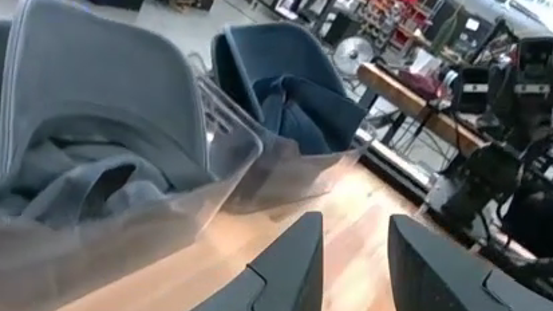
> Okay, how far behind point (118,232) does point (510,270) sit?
16.8 inches
